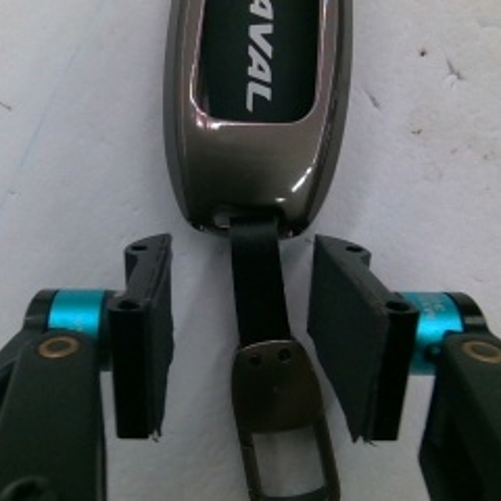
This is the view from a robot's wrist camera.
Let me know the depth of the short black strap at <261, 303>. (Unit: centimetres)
approx. 9 centimetres
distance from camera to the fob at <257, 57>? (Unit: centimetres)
approx. 10 centimetres
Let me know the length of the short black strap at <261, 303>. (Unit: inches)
approx. 1 inch
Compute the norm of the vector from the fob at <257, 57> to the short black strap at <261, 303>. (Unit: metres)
approx. 0.05 metres
